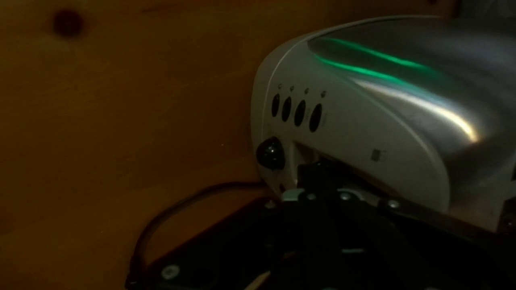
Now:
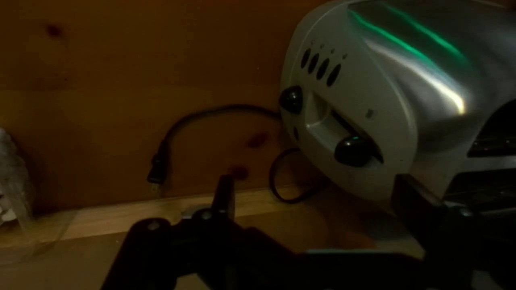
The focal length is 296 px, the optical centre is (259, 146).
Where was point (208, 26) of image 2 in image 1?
[156, 117]
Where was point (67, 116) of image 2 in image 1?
[11, 263]
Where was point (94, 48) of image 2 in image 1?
[28, 178]
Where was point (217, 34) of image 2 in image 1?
[169, 123]
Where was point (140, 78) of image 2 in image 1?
[92, 193]
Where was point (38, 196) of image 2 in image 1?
out of view
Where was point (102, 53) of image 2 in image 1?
[40, 180]
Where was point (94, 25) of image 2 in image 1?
[22, 153]
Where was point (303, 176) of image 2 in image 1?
hidden
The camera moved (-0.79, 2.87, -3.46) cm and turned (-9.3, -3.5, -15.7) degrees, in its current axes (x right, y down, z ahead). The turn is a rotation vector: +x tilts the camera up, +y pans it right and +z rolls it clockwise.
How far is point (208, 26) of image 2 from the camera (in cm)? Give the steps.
In image 1: (156, 117)
Lens distortion: small
Without the rotation = (156, 117) rotated by (9.3, 3.5, 15.7) degrees = (191, 44)
Disparity in y = 44 − 26 = 18 px
Pixels from centre = 44 − 146 = -102 px
Depth = (focal length × move down − pixels from centre × move ahead) ÷ disparity = (296 × 2.87 − (-102) × (-3.46)) ÷ 18 = (849.52 − 352.92) ÷ 18 = 496.6 ÷ 18 = 27.6 cm
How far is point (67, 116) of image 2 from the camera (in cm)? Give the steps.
In image 1: (11, 263)
Lens distortion: small
Without the rotation = (11, 263) rotated by (9.3, 3.5, 15.7) degrees = (33, 145)
Disparity in x = 33 − 67 = -34 px
Pixels from centre = 33 − 259 = -226 px
Depth = (focal length × move right − pixels from centre × move ahead) ÷ disparity = (296 × (-0.79) − (-226) × (-3.46)) ÷ (-34) = (-233.84 − 781.96) ÷ (-34) = -1015.8 ÷ (-34) = 29.9 cm
